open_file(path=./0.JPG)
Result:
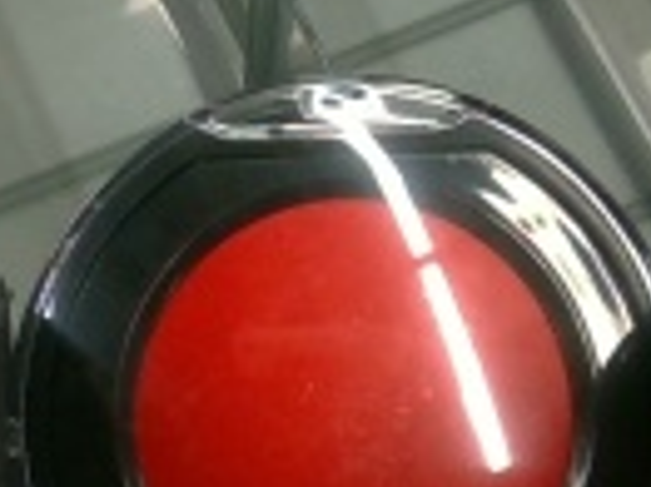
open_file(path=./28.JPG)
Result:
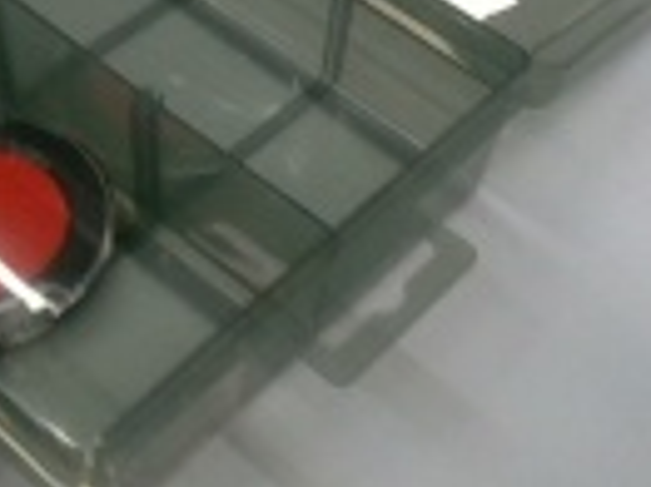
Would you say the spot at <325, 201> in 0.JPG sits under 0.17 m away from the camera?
Yes
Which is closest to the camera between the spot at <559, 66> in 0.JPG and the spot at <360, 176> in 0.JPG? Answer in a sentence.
Looking at the spot at <559, 66> in 0.JPG and the spot at <360, 176> in 0.JPG, what sits nearer the lens is the spot at <360, 176> in 0.JPG.
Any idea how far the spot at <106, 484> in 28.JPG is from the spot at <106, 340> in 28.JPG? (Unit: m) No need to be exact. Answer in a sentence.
The segment joining the spot at <106, 484> in 28.JPG and the spot at <106, 340> in 28.JPG has a length of 0.05 m.
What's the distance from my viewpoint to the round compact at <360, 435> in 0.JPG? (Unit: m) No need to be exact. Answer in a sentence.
Measured from the camera, the round compact at <360, 435> in 0.JPG is 0.08 m away.
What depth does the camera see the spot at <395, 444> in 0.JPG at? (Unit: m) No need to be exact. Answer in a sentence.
Measured from the camera, the spot at <395, 444> in 0.JPG is 0.08 m away.
